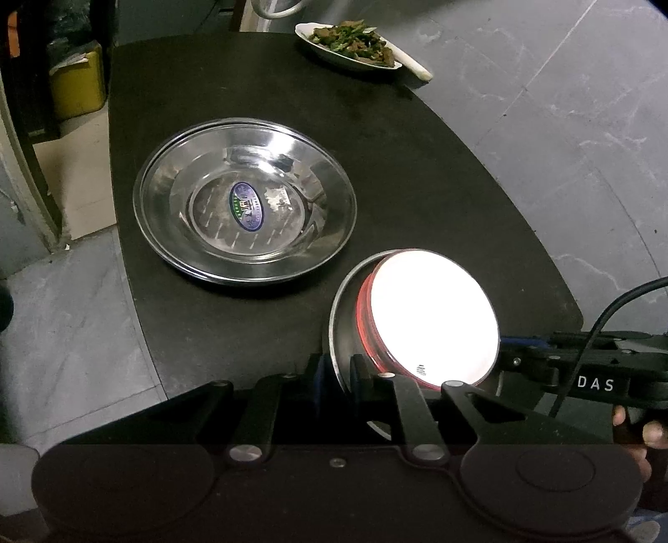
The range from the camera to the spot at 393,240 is 28 cm.
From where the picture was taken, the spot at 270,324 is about 21 cm away.
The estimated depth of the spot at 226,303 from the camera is 20 cm.
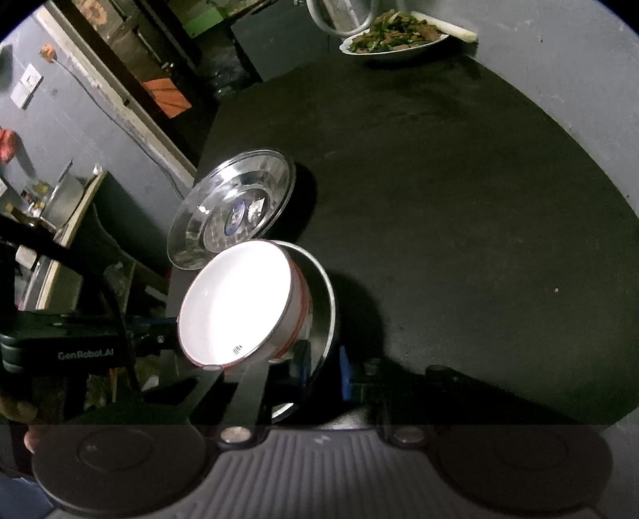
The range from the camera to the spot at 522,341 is 17 cm.
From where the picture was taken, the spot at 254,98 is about 52 cm away.
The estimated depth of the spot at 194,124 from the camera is 148 cm.
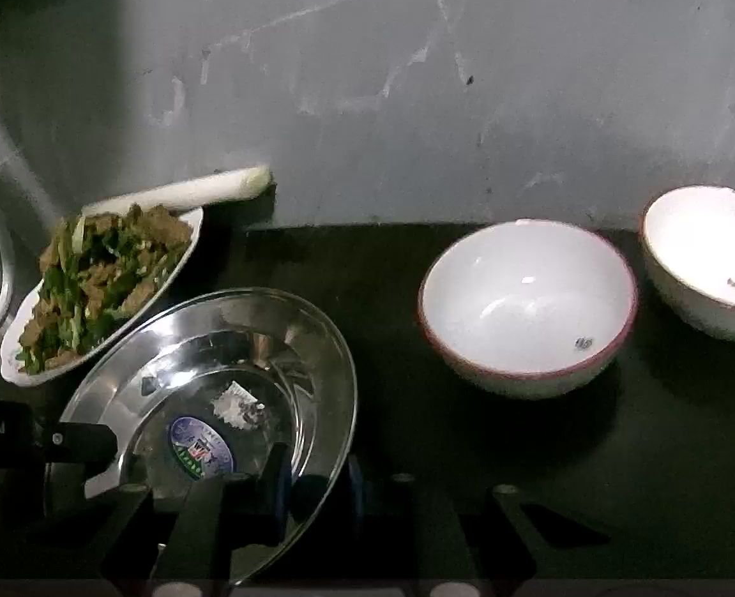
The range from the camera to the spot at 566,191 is 23 cm.
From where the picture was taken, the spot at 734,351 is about 15 cm away.
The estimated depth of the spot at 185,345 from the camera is 21 cm.
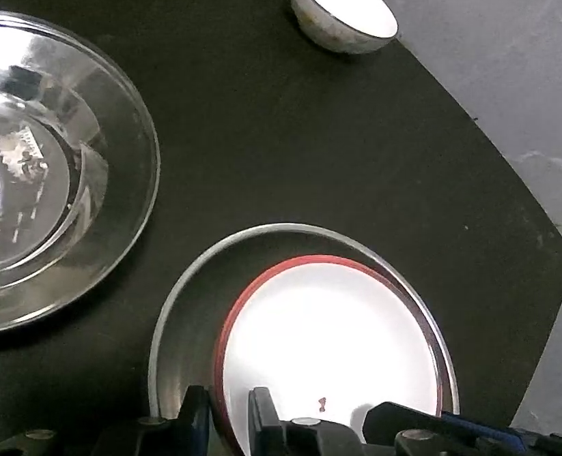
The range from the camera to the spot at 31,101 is 21 cm.
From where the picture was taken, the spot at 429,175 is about 35 cm away.
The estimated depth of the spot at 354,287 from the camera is 18 cm.
